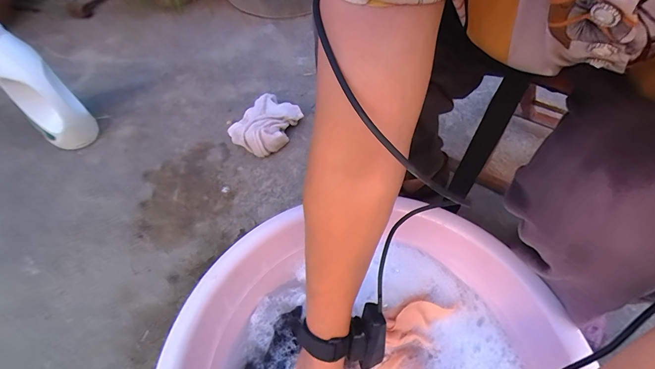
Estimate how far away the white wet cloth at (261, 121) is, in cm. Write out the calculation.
Opposite edges: (296, 104), (249, 152)
Actual size ≈ 17.4 cm
Size in the image = sqrt((296 - 249)^2 + (152 - 104)^2) = 67 px
Focal length ≈ 330 px
Depth = focal length * actual size / size in the image = 330 * 17.4 / 67 = 85.7 cm
